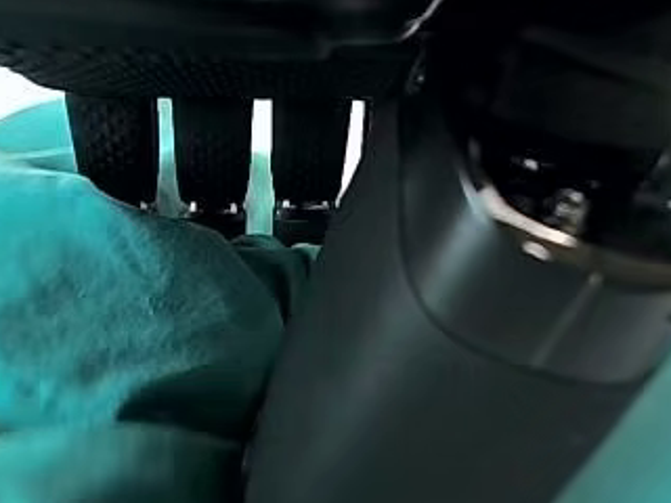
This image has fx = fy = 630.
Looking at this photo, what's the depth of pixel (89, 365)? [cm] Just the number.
8.2

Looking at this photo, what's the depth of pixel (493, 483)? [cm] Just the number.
7.0

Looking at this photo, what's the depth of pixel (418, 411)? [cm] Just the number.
6.5

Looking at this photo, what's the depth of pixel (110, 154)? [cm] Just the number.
10.8

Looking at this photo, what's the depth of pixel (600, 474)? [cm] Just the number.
10.9

